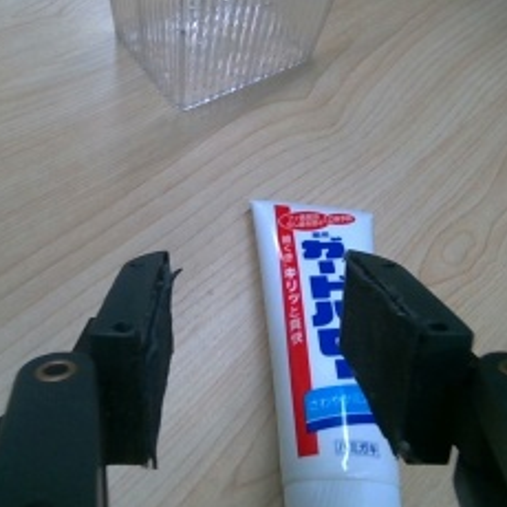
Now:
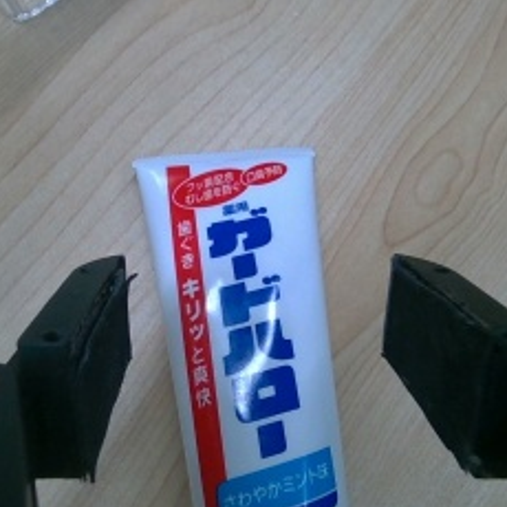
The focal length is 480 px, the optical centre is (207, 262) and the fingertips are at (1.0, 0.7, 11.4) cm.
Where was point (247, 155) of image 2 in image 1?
[328, 208]
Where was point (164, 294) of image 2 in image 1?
[268, 276]
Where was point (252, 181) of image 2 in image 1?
[332, 222]
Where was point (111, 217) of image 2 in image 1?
[228, 233]
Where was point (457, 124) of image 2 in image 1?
[472, 216]
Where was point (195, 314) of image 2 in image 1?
[293, 287]
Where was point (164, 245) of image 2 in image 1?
[271, 247]
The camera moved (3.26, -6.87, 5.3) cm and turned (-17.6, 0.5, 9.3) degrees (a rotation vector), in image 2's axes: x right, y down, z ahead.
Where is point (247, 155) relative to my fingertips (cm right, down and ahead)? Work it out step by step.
Same point in image 1: (328, 208)
Lens distortion: small
With the camera's turn undone = (328, 208) rotated by (17.6, -0.5, -9.3) degrees = (311, 28)
Shift in y = 28 − 155 = -127 px
Pixels from centre = 28 − 262 = -234 px
Depth = (focal length × move down − pixels from centre × move ahead) / shift = (480 × (-6.87) − (-234) × 5.3) / (-127) = (-3297.6 − (-1240.2)) / (-127) = -2057.4 / (-127) = 16.2 cm
Right of the camera = (x − centre x) × depth / focal length = (247 − 207) × 16.2 / 480 = 1.4 cm
Down from the camera = (y − centre y) × depth / focal length = (155 − 262) × 16.2 / 480 = -3.6 cm
Offset = (right, down, depth) − fingertips = (1.4, -3.6, 16.2) − (1.0, 0.7, 11.4) = (0.4, -4.3, 4.8) cm
Between the fingers? no
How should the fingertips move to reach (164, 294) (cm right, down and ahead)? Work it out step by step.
Same point in image 1: (268, 276)
Lens distortion: small
With the camera's turn undone = (268, 276) rotated by (17.6, -0.5, -9.3) degrees = (255, 115)
Shift in y = 115 − 294 = -179 px
Pixels from centre = 115 − 262 = -147 px
Depth = (focal length × move down − pixels from centre × move ahead) / shift = (480 × (-6.87) − (-147) × 5.3) / (-179) = (-3297.6 − (-779.1)) / (-179) = -2518.5 / (-179) = 14.1 cm
Right of the camera = (x − centre x) × depth / focal length = (164 − 207) × 14.1 / 480 = -1.3 cm
Down from the camera = (y − centre y) × depth / focal length = (294 − 262) × 14.1 / 480 = 0.9 cm
Offset = (right, down, depth) − fingertips = (-1.3, 0.9, 14.1) − (1.0, 0.7, 11.4) = (-2.3, 0.2, 2.7) cm
Between the fingers? no
